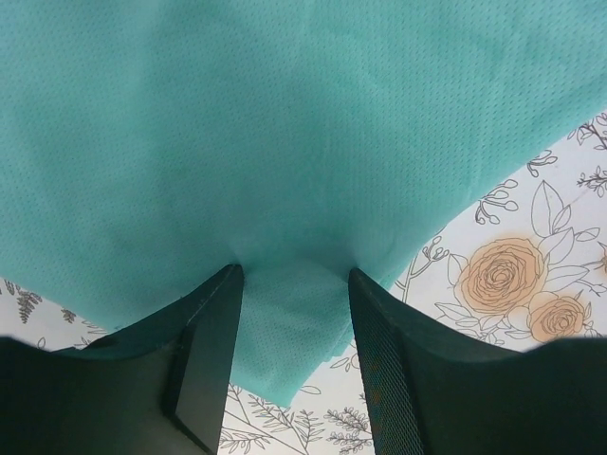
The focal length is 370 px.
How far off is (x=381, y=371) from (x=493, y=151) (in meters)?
0.096

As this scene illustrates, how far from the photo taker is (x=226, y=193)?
0.463ft

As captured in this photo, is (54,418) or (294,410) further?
(294,410)

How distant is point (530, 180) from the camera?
0.148 meters

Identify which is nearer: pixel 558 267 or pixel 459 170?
pixel 459 170

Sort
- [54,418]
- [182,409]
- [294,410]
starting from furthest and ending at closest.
[294,410] > [182,409] > [54,418]

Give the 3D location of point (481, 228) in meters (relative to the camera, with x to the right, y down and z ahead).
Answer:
(0.078, -0.001, 0.155)

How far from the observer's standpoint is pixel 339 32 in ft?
0.390

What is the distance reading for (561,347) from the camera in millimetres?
34

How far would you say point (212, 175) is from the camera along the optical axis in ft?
0.454

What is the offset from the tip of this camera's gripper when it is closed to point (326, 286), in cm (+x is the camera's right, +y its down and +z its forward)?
(1.4, 0.6, 0.9)

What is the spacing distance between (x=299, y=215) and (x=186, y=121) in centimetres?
5.3

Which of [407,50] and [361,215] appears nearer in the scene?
[407,50]

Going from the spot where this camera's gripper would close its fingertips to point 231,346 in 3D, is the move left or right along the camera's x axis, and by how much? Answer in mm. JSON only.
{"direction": "left", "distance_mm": 21}

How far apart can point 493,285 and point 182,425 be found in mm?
145

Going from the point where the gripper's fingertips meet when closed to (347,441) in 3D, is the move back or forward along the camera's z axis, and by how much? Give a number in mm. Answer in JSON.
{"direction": "forward", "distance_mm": 49}

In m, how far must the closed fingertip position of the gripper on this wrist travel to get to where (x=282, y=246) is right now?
0.012

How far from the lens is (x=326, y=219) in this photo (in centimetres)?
14.6

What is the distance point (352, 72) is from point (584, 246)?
12.9 cm

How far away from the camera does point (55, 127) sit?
0.421 feet

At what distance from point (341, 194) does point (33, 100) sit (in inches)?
4.40

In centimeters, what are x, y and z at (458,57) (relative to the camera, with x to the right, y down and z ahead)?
(5.5, -5.8, 12.4)

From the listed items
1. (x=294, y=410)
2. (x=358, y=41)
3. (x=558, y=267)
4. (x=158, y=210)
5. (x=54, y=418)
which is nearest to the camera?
(x=54, y=418)

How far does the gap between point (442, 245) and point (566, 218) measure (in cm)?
5.4

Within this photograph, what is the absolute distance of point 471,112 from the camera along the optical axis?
5.16 inches

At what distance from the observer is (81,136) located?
0.130m

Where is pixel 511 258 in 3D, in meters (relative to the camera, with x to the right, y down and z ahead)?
(0.094, 0.012, 0.161)
